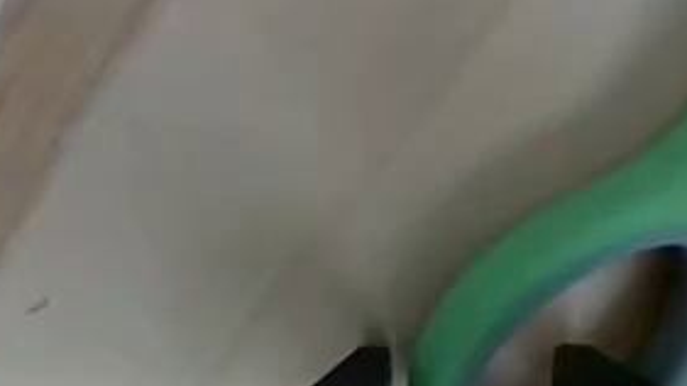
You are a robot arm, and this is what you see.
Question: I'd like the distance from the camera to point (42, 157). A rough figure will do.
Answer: 9 centimeters

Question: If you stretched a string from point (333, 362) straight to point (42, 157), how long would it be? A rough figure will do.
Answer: 4 centimeters

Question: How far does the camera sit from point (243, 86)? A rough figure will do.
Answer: 8 centimeters

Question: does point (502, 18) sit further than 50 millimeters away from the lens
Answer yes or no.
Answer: yes

